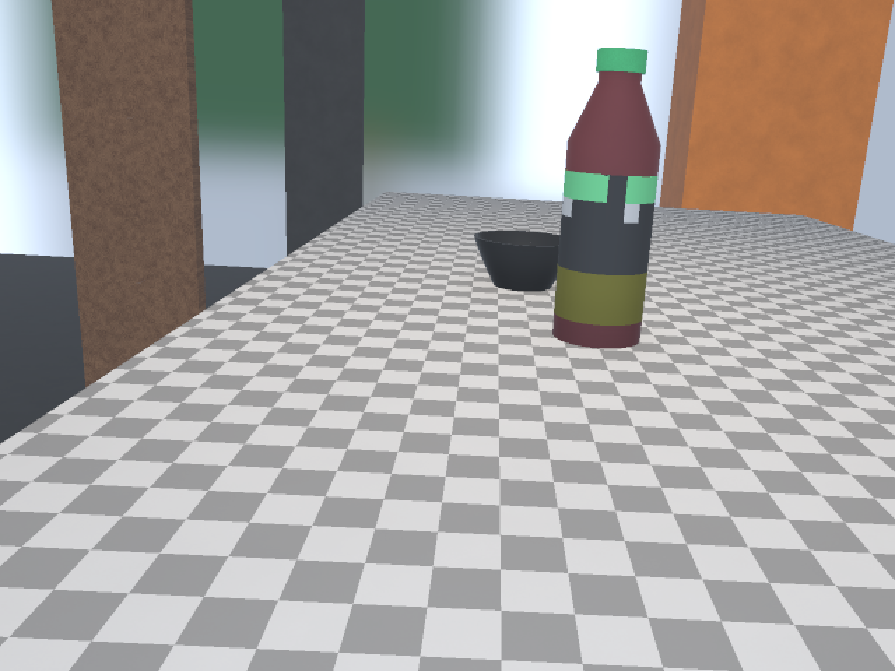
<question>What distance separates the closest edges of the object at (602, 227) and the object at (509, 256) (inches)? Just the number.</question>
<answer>3</answer>
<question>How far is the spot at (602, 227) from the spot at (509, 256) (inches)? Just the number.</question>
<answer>6</answer>
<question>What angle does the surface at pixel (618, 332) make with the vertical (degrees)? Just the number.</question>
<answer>1</answer>
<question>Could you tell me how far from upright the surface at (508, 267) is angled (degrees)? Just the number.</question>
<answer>26</answer>
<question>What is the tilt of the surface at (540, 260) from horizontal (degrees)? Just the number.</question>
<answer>66</answer>
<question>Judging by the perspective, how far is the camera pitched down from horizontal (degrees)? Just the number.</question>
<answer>16</answer>
